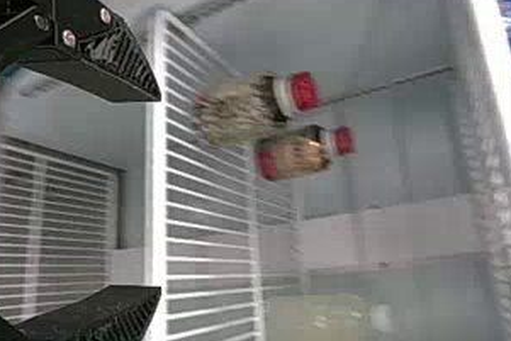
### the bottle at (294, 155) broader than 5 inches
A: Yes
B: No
B

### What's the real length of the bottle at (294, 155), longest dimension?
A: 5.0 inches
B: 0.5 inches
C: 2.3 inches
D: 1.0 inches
A

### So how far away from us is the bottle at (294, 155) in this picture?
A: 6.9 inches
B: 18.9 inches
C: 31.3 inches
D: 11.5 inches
B

